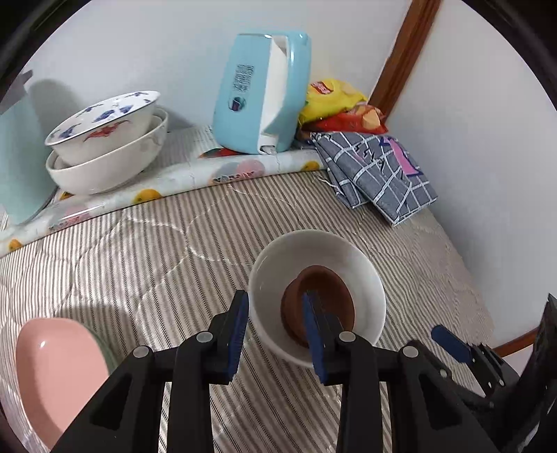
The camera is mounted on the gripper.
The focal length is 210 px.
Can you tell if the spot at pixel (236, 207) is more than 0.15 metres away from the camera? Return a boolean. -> true
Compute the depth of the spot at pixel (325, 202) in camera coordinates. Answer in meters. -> The estimated depth of the spot at pixel (325, 202) from the camera is 0.314 metres.
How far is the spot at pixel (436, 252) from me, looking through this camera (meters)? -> The camera is separated from the spot at pixel (436, 252) by 0.327 metres.
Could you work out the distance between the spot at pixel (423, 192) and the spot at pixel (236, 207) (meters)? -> Measured in 3D, the distance from the spot at pixel (423, 192) to the spot at pixel (236, 207) is 0.387 metres.
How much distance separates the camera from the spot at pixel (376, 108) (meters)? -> The distance between the lens and the spot at pixel (376, 108) is 0.359 metres.
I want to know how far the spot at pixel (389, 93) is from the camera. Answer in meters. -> Judging by eye, the spot at pixel (389, 93) is 0.455 metres from the camera.
